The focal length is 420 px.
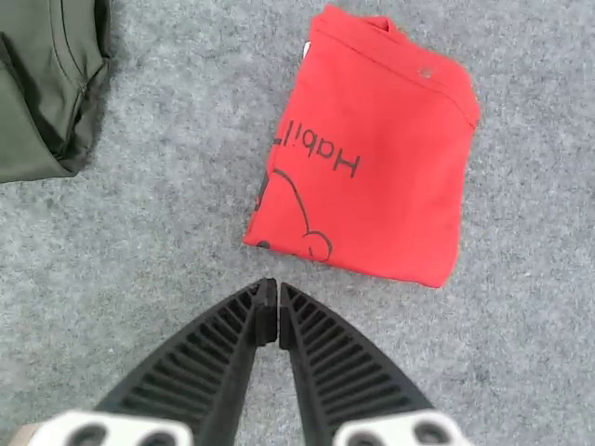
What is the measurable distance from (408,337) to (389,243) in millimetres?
85

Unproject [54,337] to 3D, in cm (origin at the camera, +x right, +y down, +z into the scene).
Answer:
(-15.8, 7.2, 26.3)

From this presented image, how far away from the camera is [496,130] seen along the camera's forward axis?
1.150ft

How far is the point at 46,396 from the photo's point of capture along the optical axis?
262mm

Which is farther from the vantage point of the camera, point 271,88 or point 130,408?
point 271,88

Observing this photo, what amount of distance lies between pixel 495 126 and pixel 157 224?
10.97 inches

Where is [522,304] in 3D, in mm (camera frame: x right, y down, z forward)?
(184, 69, 359)

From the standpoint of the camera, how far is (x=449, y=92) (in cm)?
30.6

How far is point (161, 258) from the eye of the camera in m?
0.280

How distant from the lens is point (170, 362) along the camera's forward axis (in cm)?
9.3

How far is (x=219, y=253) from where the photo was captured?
29.0 cm

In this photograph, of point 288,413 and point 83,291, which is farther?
point 288,413

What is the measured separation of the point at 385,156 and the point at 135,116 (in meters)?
0.172

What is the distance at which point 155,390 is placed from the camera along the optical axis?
0.084 meters

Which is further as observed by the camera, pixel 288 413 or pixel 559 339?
pixel 559 339

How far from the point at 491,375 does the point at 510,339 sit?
3.5 centimetres

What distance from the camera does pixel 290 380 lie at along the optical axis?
30.5cm
